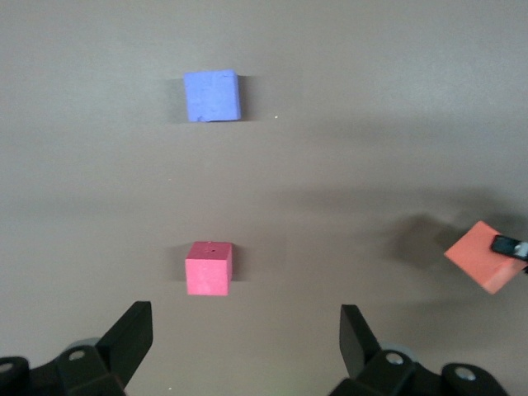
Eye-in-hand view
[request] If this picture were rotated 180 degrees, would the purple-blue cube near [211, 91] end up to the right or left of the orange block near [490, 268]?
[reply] right
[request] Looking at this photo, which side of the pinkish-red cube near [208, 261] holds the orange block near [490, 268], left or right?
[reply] right
